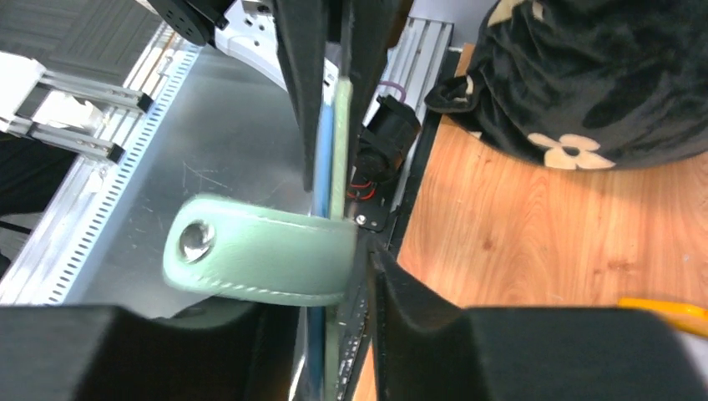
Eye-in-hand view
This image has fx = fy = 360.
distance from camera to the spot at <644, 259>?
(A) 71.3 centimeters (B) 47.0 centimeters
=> (B)
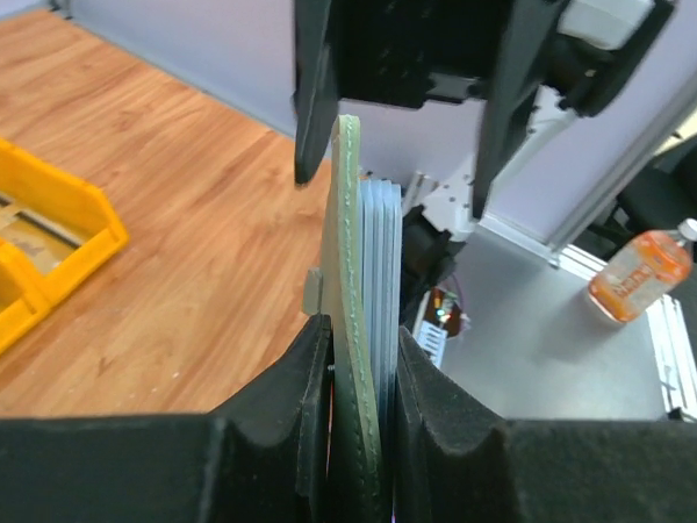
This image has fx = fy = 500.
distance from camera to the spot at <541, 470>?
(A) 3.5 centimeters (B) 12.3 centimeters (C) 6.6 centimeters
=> (A)
